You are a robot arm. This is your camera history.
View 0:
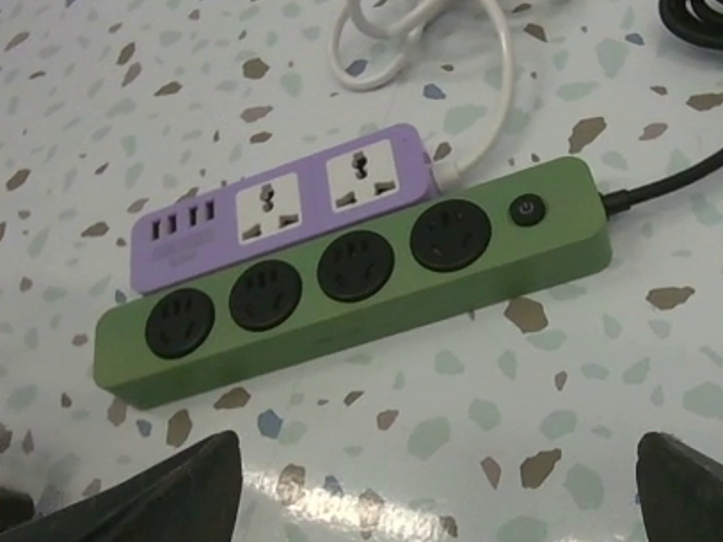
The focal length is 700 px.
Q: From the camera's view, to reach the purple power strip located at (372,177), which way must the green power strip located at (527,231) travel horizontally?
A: left
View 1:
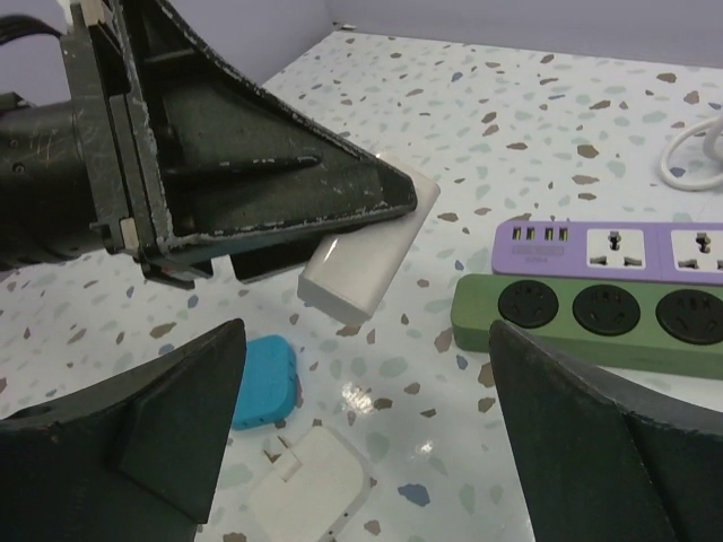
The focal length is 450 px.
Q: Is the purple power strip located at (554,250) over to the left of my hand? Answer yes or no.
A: no
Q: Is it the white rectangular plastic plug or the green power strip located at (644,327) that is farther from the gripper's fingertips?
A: the green power strip
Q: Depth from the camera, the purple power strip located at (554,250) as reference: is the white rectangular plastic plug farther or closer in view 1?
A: closer
